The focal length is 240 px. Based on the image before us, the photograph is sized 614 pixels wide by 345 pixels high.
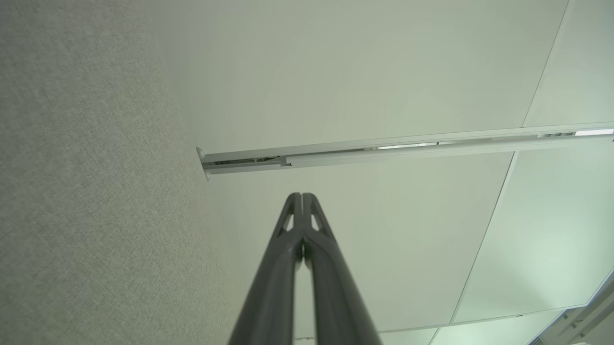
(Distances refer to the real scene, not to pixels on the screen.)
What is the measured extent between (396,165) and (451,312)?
101.7 cm

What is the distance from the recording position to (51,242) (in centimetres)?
13.5

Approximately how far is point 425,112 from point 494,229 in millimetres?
640

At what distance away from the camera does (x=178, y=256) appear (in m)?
0.277

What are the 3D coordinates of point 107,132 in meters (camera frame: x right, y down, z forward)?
(-0.167, -0.042, 0.190)

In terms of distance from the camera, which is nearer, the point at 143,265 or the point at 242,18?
the point at 143,265

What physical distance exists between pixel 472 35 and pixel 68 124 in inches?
32.85

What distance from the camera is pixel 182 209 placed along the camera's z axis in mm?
302

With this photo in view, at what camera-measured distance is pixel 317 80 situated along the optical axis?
642mm

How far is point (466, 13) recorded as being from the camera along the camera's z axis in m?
0.583

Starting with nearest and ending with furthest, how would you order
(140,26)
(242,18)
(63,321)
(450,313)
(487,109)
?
(63,321) < (140,26) < (242,18) < (487,109) < (450,313)

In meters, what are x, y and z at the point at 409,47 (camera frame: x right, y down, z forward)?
(0.268, -0.359, 0.617)

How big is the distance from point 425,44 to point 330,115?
0.307 metres

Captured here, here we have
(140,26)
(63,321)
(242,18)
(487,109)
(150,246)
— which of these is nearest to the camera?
(63,321)

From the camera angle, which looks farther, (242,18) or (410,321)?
(410,321)

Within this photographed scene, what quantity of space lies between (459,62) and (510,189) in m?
0.541

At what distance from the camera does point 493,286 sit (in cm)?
116.8

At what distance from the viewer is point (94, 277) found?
16.2cm

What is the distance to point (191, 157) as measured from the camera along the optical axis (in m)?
0.367

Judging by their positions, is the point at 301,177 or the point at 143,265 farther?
the point at 301,177

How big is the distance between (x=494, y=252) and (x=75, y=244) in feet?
4.455

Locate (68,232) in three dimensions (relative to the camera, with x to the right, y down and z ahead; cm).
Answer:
(-15.7, 3.2, 14.7)

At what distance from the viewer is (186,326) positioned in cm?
27.2
